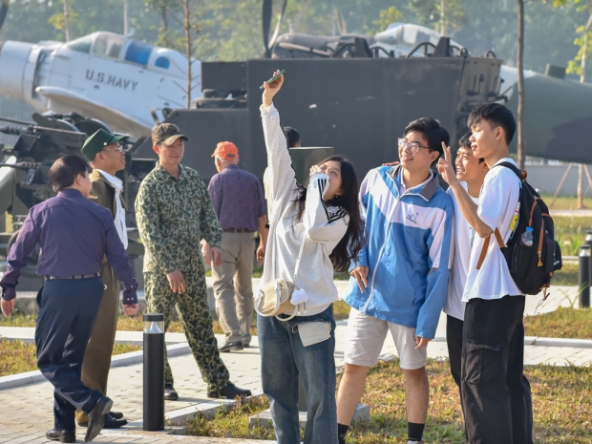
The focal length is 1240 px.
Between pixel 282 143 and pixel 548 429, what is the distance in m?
3.07

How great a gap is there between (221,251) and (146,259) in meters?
1.77

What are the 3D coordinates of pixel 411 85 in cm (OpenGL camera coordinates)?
(180, 214, -1939)

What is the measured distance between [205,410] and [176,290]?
0.86m

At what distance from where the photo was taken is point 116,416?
27.3 feet

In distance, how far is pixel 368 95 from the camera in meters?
19.5

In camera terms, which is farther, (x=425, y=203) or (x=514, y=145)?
(x=514, y=145)

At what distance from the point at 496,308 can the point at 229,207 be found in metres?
5.61

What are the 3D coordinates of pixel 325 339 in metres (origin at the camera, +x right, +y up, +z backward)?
(0.15, -0.60, -6.33)

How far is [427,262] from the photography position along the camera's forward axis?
6.71m

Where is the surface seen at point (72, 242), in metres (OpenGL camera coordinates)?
(-1.35, -0.12, -7.60)

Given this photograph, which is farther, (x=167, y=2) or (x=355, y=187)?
(x=167, y=2)

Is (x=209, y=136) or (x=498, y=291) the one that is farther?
(x=209, y=136)

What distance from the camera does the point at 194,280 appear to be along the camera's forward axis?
9.01 meters

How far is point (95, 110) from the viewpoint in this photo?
29.0 m

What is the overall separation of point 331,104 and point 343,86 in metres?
0.34

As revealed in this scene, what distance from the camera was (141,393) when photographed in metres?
9.43

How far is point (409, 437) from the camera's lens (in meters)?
6.90

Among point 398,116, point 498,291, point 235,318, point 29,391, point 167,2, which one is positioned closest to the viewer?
point 498,291

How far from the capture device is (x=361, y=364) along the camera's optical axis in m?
6.89

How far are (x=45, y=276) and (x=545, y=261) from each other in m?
3.18

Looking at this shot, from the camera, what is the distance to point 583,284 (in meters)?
14.6

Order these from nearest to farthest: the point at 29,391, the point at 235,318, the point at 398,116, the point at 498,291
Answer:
the point at 498,291 < the point at 29,391 < the point at 235,318 < the point at 398,116
